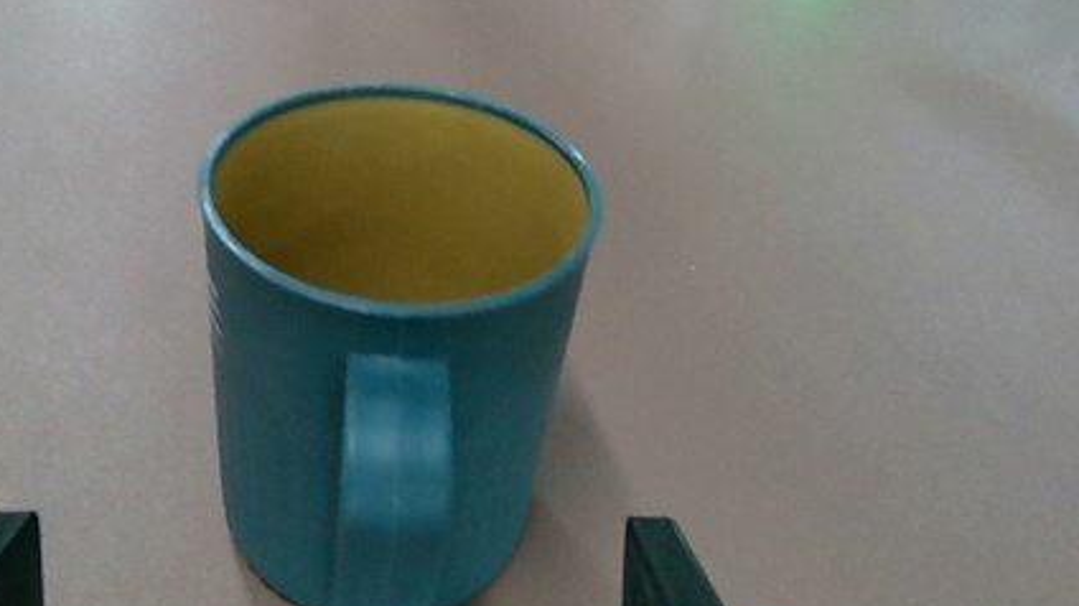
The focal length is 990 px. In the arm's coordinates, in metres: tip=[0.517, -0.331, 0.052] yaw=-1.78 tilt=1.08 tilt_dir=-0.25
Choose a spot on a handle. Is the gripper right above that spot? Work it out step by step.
Handle: at (393, 525)
Going straight down, the gripper lands at: (335, 534)
Error right in the picture ≈ 0.009 m
Error up in the picture ≈ -0.003 m
Picture right, in the arm's axes = (cos(yaw), sin(yaw)) = (cos(-1.78), sin(-1.78)) = (-0.208, -0.978)
Picture up, in the arm's axes = (-sin(yaw), cos(yaw)) = (0.978, -0.208)
Move = error right × picture right + error up × picture up = 0.009 × (-0.208, -0.978) + (-0.003) × (0.978, -0.208) = (-0.005, -0.008) m
New position = tip + move = (0.517, -0.331) + (-0.005, -0.008) = (0.512, -0.339) m
Distance to move = √((-0.005)² + (-0.008)²) = 0.009 m
Lined up (within 0.02 m)? 0.009 < 0.02, so yes
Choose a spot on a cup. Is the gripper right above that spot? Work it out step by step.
Cup: at (403, 232)
Going straight down, the gripper lands at: (335, 534)
Error right in the picture ≈ 0.013 m
Error up in the picture ≈ 0.093 m
Picture right, in the arm's axes = (cos(yaw), sin(yaw)) = (cos(-1.78), sin(-1.78)) = (-0.208, -0.978)
Picture up, in the arm's axes = (-sin(yaw), cos(yaw)) = (0.978, -0.208)
Move = error right × picture right + error up × picture up = 0.013 × (-0.208, -0.978) + 0.093 × (0.978, -0.208) = (0.088, -0.032) m
New position = tip + move = (0.517, -0.331) + (0.088, -0.032) = (0.605, -0.363) m
Distance to move = √(0.088² + (-0.032)²) = 0.094 m
Lined up (within 0.02 m)? 0.094 ≥ 0.02, so no
